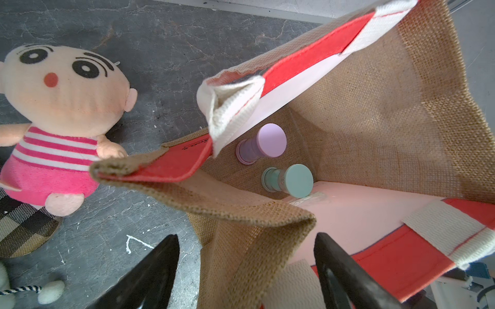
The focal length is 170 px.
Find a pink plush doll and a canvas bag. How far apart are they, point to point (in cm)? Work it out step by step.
Pink plush doll: at (64, 86), depth ~ 18.1 cm
Canvas bag: at (385, 125), depth ~ 19.5 cm
Difference across the image ~ 35.0 cm
Depth difference = 19.5 - 18.1 = 1.4 cm
Distance = sqrt(difference across the image**2 + depth difference**2) = sqrt(35.0**2 + 1.4**2) = 35.0 cm
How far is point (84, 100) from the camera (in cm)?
19.2
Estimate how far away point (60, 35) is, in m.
0.26
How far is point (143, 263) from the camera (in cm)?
7.3
